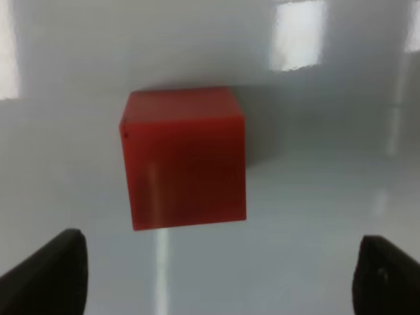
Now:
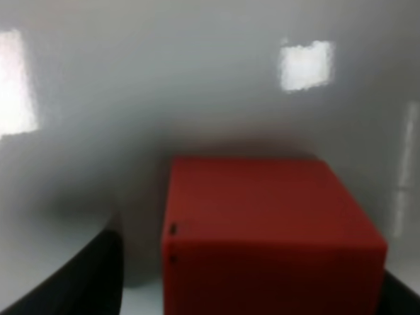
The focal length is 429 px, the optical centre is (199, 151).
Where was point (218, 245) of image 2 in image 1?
moved
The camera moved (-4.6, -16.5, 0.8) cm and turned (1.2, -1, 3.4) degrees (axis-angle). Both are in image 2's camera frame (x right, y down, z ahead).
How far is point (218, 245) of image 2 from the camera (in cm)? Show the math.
Same point in image 1: it moved, so can't triangulate
Estimated depth ≈ 8.0 cm
